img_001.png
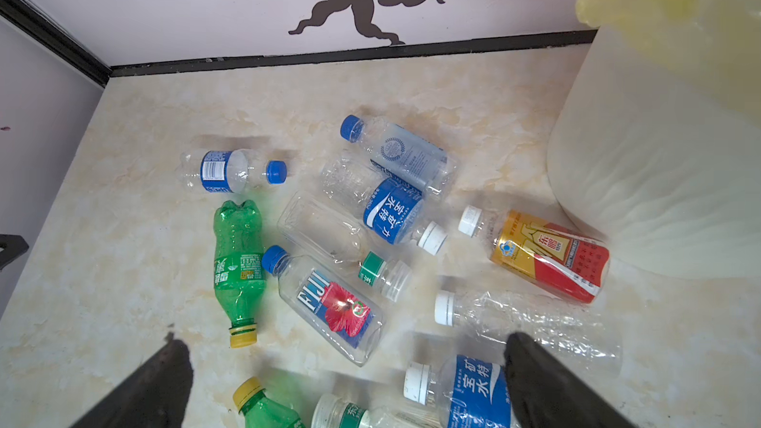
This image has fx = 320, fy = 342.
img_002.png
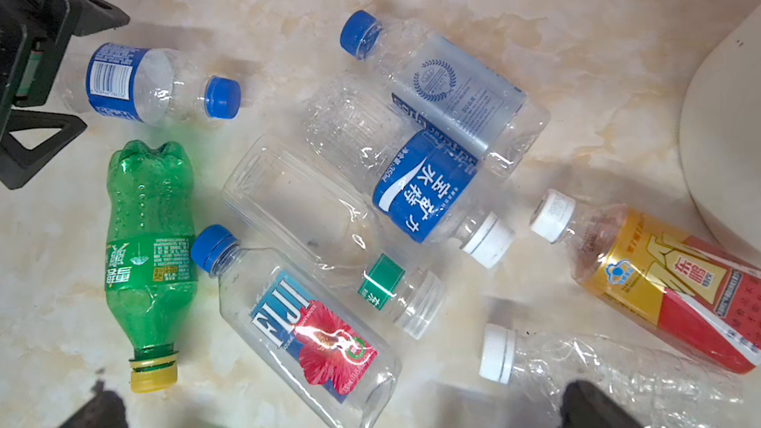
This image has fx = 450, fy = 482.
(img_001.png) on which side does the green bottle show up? left
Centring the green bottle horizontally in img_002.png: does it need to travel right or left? right
